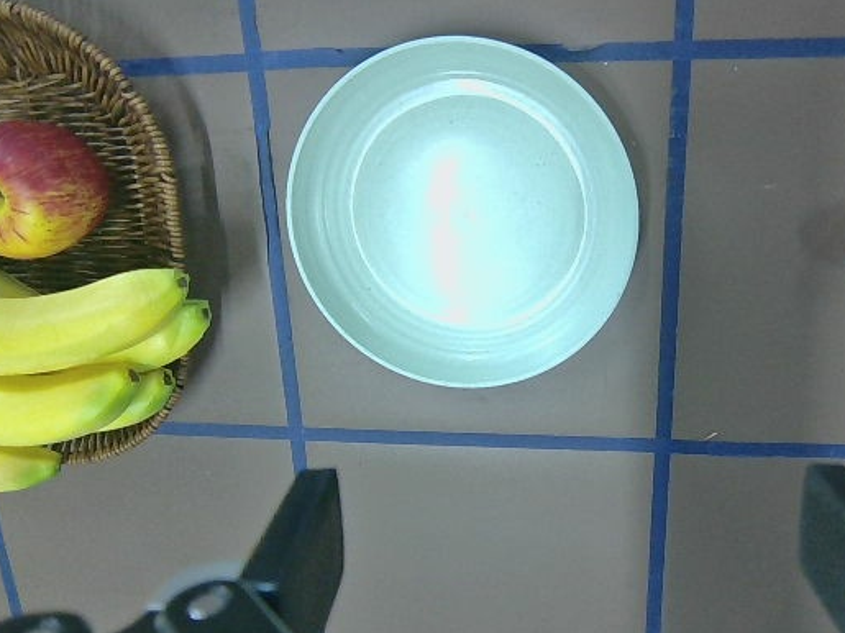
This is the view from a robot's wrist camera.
range to the plate at 463,194 from gripper tips (meters) = 0.299
